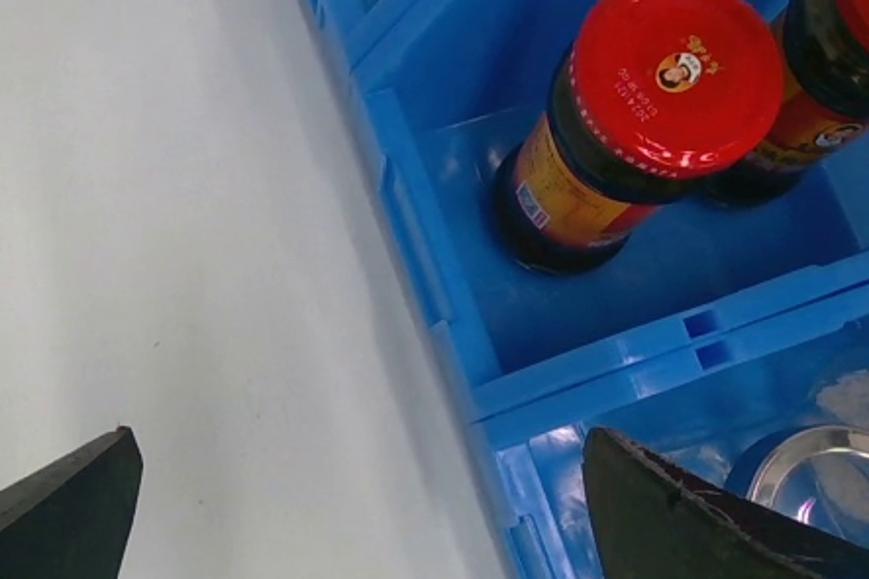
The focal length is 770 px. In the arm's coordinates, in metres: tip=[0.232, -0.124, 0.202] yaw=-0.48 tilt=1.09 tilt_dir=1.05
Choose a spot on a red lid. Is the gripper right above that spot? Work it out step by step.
Red lid: pixel (677, 71)
Going straight down, the gripper lands at: (330, 489)
Error right in the picture: about 0.103 m
Error up in the picture: about 0.120 m
Picture right, in the arm's axes = (cos(yaw), sin(yaw)) = (cos(-0.48), sin(-0.48)) = (0.887, -0.462)
Picture up, in the arm's axes = (-sin(yaw), cos(yaw)) = (0.462, 0.887)
Move = error right * picture right + error up * picture up = 0.103 * (0.887, -0.462) + 0.120 * (0.462, 0.887) = (0.147, 0.059) m
Goal = tip + move = (0.232, -0.124) + (0.147, 0.059) = (0.379, -0.065) m
Length of the move = sqrt(0.147^2 + 0.059^2) = 0.158 m
Lined up (within 0.02 m)? 0.158 >= 0.02, so no
